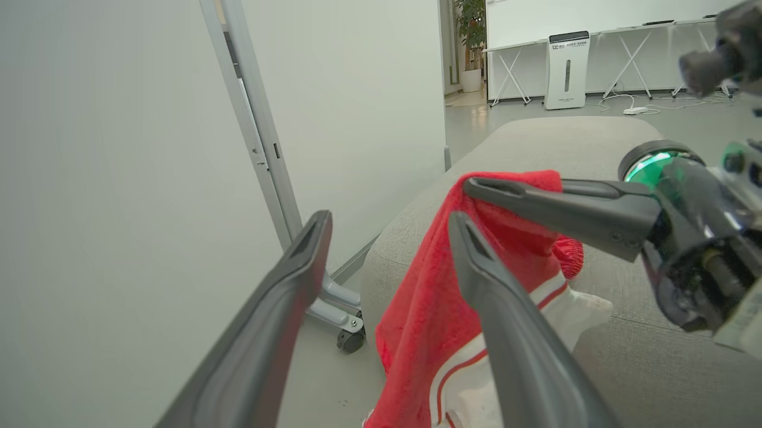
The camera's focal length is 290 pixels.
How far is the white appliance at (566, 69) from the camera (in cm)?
267.1
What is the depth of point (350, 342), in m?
0.703
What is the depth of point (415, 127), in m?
1.184
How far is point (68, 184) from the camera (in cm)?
40.1
